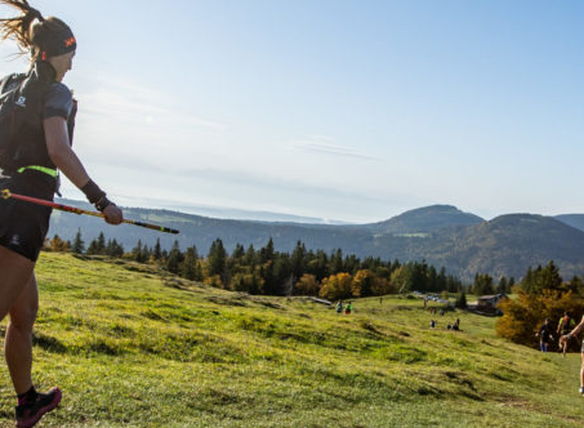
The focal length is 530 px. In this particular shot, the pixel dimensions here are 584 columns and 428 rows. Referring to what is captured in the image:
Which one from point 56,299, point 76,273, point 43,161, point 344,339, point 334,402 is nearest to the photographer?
point 43,161

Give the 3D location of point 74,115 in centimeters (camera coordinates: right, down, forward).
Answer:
(-222, -100, 536)

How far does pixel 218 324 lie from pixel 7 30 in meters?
17.6

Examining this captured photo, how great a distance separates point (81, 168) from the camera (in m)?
4.85

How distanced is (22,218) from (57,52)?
176cm

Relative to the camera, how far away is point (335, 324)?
33.1 meters

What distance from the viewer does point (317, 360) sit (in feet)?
52.5

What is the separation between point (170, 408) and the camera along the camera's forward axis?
7.59 m

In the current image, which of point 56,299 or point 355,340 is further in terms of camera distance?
point 355,340

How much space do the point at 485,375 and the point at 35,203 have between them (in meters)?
21.8

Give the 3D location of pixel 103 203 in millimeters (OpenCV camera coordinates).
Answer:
(-1829, -102, 5116)

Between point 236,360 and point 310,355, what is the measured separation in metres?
4.97

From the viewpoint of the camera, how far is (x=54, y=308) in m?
15.5

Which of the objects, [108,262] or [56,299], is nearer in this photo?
[56,299]

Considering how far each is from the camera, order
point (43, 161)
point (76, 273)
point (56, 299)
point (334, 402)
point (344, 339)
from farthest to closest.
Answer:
point (76, 273), point (344, 339), point (56, 299), point (334, 402), point (43, 161)

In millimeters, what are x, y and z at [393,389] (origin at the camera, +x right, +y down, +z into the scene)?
(2568, 4462, 13418)

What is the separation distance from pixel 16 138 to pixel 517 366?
1266 inches

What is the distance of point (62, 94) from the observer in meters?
5.04

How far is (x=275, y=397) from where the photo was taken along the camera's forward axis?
32.3ft

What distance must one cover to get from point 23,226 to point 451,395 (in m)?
13.3

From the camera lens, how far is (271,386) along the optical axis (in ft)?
35.4

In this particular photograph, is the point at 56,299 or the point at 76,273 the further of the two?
the point at 76,273

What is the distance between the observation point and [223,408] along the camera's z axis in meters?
8.35
